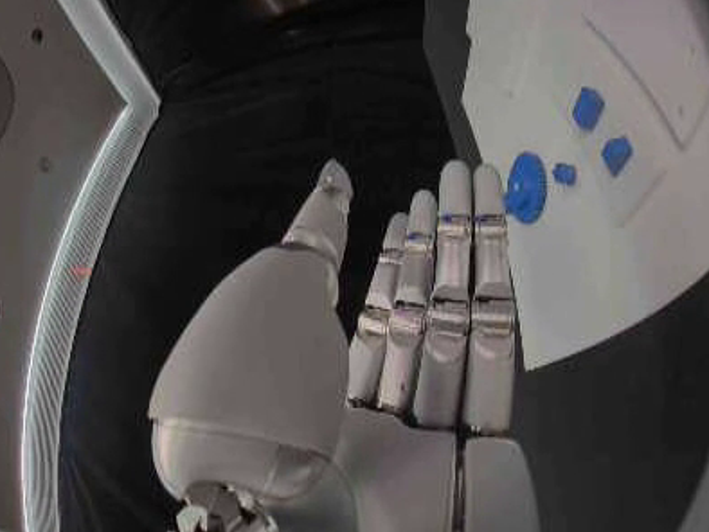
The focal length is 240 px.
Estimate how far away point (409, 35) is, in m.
1.006
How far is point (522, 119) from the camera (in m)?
0.189
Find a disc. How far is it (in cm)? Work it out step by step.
Position in the image: (524, 186)
Edge pixels: (526, 151), (526, 223)
Size in pixels = 223 − 151 = 72 px
True size ≈ 5.9 cm
Depth = focal length × true size ÷ size in pixels = 240 × 5.9 ÷ 72 = 19.7 cm
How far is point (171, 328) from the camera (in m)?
0.833
